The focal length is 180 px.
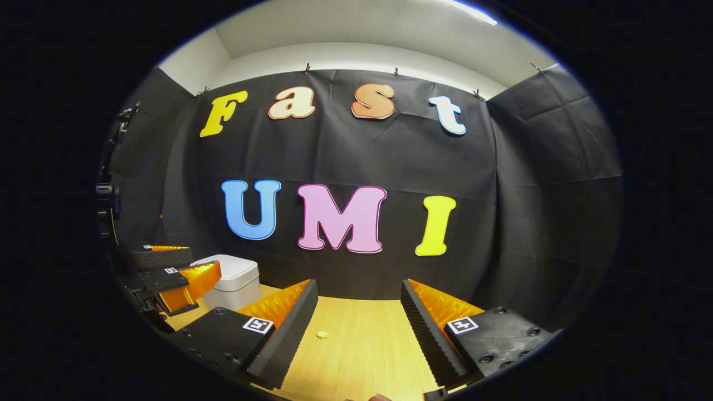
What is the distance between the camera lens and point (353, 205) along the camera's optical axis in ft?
2.317

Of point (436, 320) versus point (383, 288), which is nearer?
point (436, 320)

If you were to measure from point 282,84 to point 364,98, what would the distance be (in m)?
0.483

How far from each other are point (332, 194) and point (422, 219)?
15.28 inches

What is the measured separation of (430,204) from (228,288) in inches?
31.61

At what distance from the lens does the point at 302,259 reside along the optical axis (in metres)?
0.741

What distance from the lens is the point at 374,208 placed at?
0.704m

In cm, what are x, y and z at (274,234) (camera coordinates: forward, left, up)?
(73.2, 38.0, -14.3)

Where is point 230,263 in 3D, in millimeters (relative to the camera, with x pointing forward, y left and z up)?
(484, 455, -230)

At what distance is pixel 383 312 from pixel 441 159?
0.812 metres

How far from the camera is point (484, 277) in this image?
708 mm

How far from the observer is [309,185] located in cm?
71.1

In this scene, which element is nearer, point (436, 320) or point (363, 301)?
point (436, 320)

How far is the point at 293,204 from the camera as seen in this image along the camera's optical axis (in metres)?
0.723

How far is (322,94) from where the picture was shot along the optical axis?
70.7 cm

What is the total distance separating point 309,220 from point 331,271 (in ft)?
0.910

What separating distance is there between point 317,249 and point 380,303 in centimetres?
42.9

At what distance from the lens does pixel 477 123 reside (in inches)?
27.27

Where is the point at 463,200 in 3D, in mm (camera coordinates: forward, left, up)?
(693, -464, 30)

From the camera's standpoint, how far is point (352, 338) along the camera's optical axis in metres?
0.468

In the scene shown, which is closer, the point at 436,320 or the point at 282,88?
the point at 436,320
